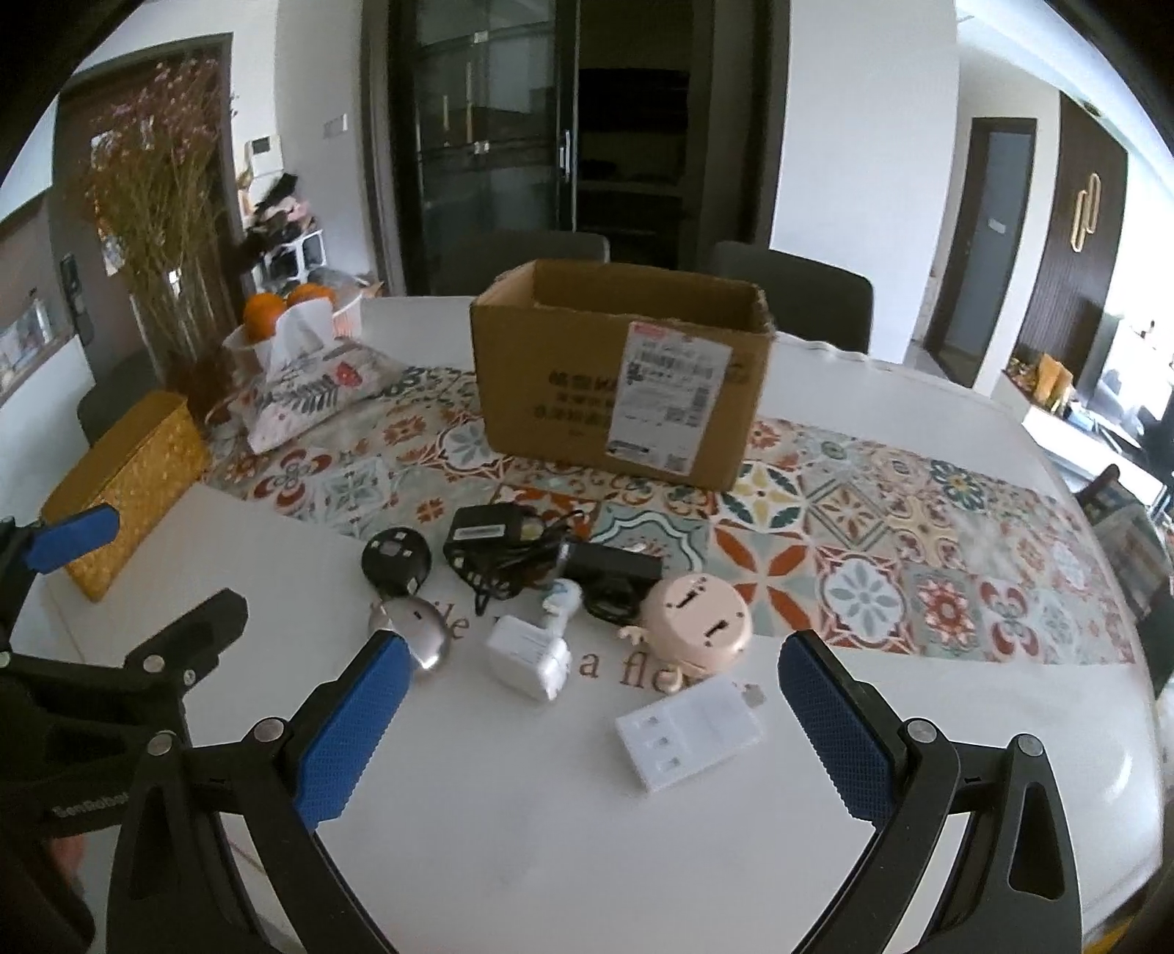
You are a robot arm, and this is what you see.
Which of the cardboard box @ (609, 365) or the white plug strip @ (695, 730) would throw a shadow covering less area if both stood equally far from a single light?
the white plug strip
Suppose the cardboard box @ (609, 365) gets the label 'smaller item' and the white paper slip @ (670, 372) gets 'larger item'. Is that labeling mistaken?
yes
